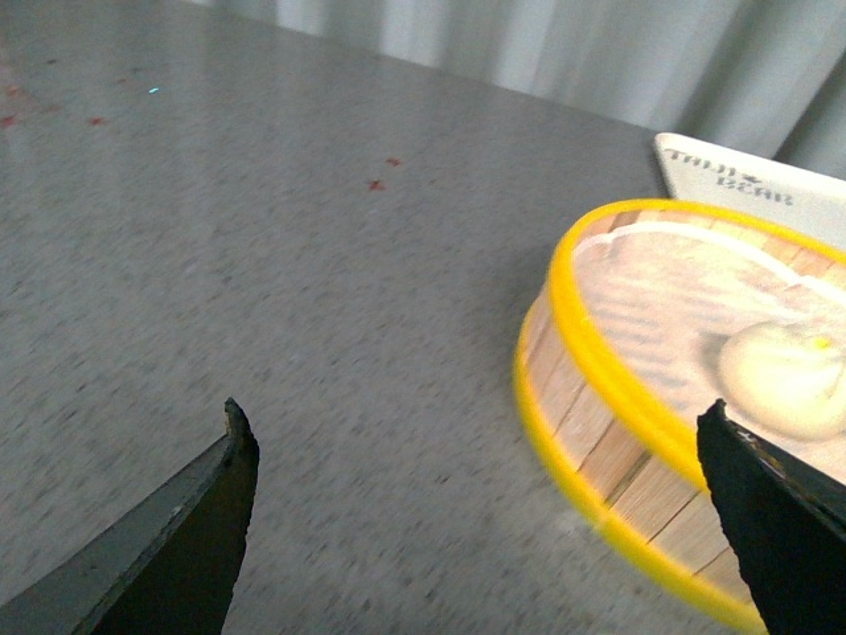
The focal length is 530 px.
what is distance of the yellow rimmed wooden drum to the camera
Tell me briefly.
It's 28 cm away.
